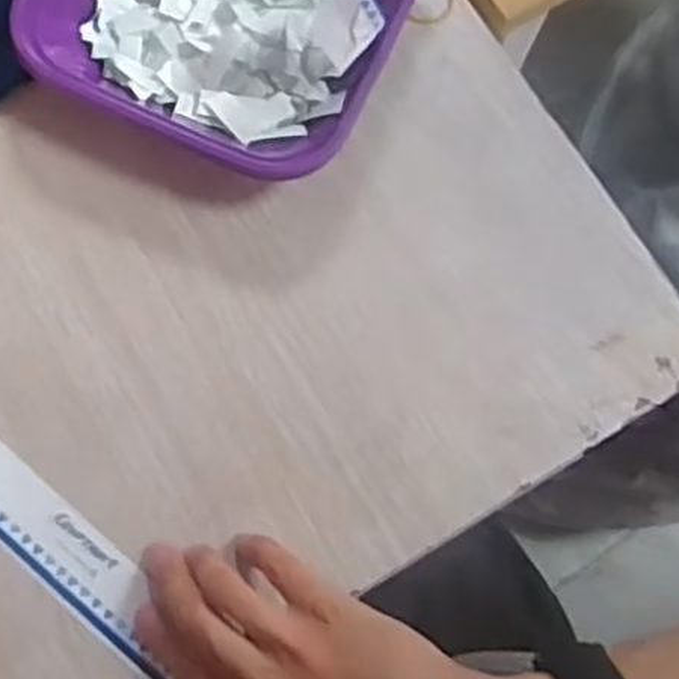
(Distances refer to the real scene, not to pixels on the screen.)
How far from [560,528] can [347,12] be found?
2.927 feet

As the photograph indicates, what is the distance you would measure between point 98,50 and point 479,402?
0.271 m

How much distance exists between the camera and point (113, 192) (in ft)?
1.616

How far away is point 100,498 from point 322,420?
0.375 ft

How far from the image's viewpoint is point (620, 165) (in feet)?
3.074

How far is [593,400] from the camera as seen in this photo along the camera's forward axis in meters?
0.498

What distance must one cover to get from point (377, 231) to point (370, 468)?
0.125 metres

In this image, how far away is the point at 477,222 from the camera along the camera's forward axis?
0.510m

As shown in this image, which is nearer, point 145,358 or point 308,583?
point 308,583

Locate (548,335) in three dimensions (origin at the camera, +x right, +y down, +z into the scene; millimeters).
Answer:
(107, -2, 503)

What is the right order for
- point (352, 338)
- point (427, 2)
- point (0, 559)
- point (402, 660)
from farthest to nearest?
point (427, 2), point (352, 338), point (0, 559), point (402, 660)

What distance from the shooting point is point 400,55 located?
0.534 metres

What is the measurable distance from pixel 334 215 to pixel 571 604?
990mm

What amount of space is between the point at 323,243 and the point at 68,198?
0.445 feet

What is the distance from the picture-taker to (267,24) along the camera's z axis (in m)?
0.500

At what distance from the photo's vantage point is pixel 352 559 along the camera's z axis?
1.521 feet

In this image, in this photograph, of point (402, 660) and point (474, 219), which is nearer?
point (402, 660)

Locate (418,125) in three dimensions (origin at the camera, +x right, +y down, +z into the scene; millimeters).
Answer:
(43, -117, 525)

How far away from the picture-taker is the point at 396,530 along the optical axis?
467 millimetres

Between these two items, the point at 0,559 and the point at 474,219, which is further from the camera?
the point at 474,219

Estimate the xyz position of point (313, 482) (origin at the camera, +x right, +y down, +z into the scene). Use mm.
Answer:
(-13, 69, 470)

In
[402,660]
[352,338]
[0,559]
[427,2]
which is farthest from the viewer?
[427,2]

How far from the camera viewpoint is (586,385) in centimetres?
49.9
